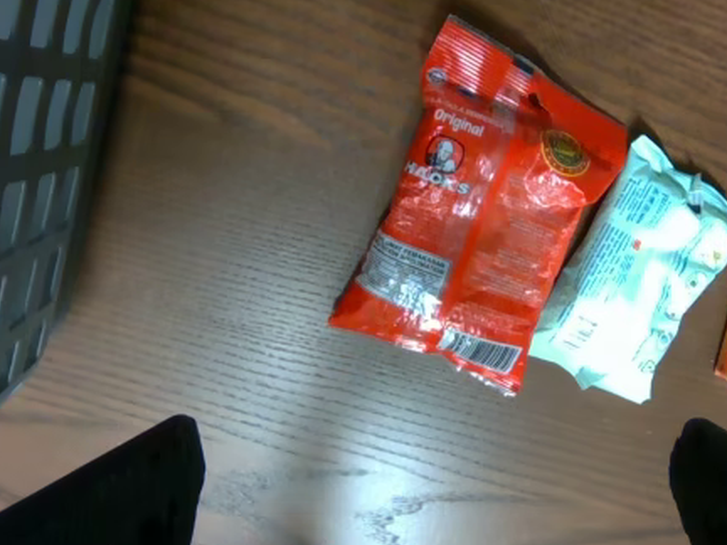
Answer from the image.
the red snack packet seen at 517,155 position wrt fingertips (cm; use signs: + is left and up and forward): -4.1, 0.0, 18.3
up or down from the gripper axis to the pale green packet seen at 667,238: down
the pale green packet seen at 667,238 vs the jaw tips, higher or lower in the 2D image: higher
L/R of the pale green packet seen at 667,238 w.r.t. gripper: right
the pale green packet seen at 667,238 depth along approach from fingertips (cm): 18.8
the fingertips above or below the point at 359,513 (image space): above
